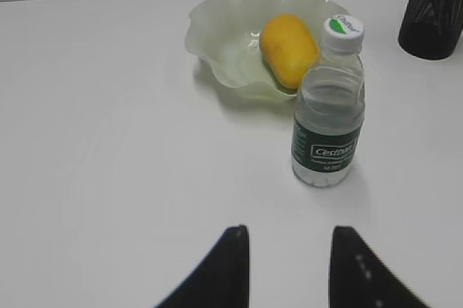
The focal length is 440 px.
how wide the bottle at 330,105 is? 2.2 inches
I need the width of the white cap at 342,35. 1.2 inches
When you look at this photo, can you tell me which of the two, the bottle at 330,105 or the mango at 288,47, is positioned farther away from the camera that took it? The mango
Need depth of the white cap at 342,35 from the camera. 12.8 inches
